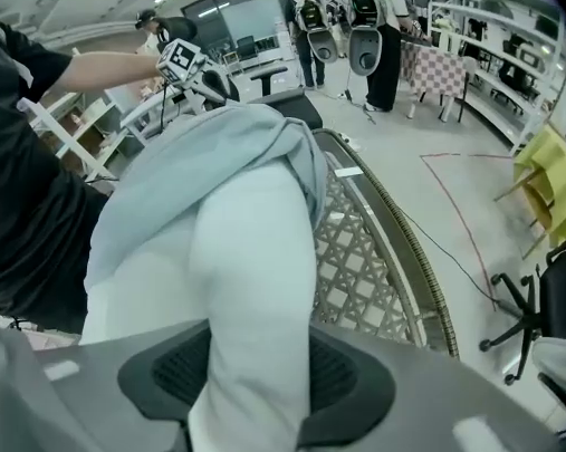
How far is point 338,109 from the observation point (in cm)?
174.7

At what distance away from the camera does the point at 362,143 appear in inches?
54.98

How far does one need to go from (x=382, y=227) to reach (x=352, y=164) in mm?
154

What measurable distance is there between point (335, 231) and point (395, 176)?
1.22 m

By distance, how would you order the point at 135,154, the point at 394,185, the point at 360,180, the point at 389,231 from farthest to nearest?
the point at 135,154
the point at 394,185
the point at 360,180
the point at 389,231

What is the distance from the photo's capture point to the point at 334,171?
1.158 ft

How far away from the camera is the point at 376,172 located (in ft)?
3.97

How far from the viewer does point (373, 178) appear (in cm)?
31.9

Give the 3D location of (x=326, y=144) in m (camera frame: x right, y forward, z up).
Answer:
(0.110, 0.395, 0.198)

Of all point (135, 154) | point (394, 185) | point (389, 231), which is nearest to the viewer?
point (389, 231)

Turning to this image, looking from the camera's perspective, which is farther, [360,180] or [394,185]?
[394,185]

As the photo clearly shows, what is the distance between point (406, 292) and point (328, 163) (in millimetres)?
289

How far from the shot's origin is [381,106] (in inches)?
65.74

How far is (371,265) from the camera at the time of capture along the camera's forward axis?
0.25 m

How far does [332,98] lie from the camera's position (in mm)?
1919

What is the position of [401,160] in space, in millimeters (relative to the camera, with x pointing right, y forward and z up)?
(972, 1232, 537)

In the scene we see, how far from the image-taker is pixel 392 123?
1.49 m

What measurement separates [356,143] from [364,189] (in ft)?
4.36

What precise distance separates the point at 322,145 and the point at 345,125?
153.2cm

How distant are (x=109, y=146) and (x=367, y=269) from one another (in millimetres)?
2666

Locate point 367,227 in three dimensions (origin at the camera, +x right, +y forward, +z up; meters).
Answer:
(0.145, 0.280, -0.001)

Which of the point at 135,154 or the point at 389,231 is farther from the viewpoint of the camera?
the point at 135,154

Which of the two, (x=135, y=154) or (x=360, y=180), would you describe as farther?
(x=135, y=154)
